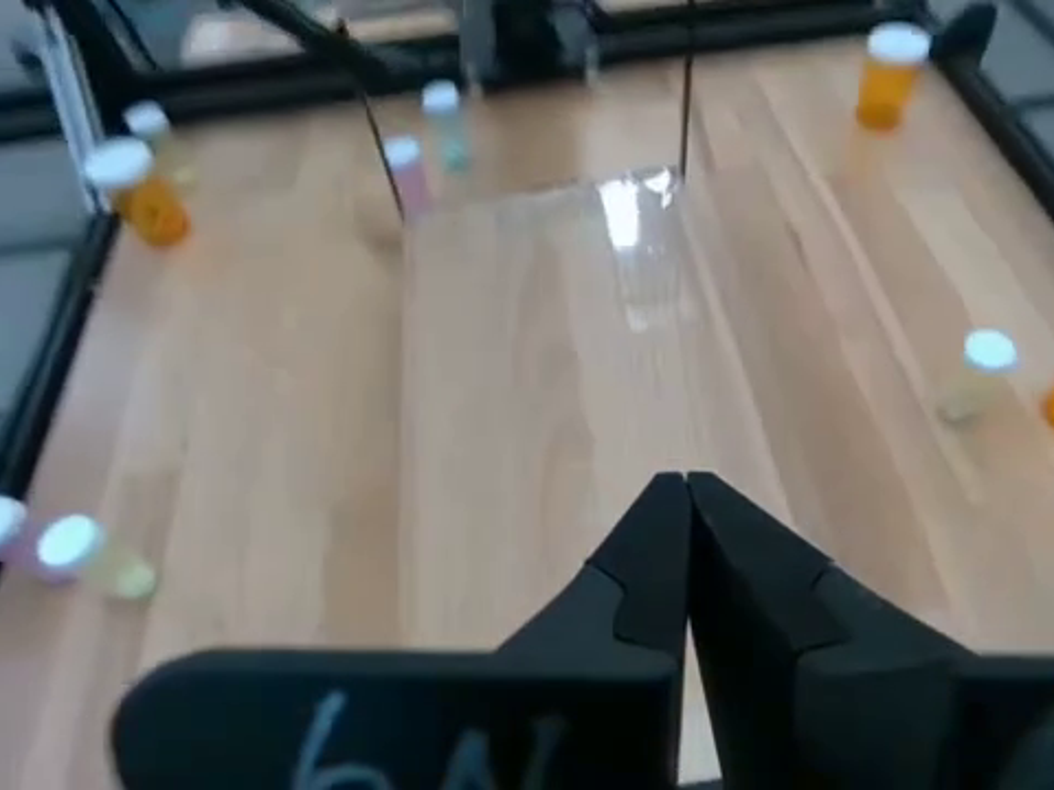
Q: Does nudging the white-capped bottle at x=976, y=385 toward the left edge of the picture mean closing in on the orange medicine bottle at x=117, y=167 sideways?
A: yes
Q: A shout from the camera bounces off each object. Which of the orange medicine bottle at x=117, y=167 or the yellowish bottle at x=77, y=551 sends its echo back slower?
A: the orange medicine bottle
Q: Compared with the right side of the image, does the left side show more or less of the yellowish bottle at x=77, y=551?
A: more
Q: Which side of centre, left or right, is the only one the yellowish bottle at x=77, y=551 is absent from?
A: right
Q: If a spotlight sweeping sideways lit the white-capped bottle at x=976, y=385 first and then the orange medicine bottle at x=117, y=167, which way was it moving, left or right?
A: left
Q: Working up from the photo's lower edge, would the orange medicine bottle at x=117, y=167 be met sooner than the white-capped bottle at x=976, y=385?
A: no
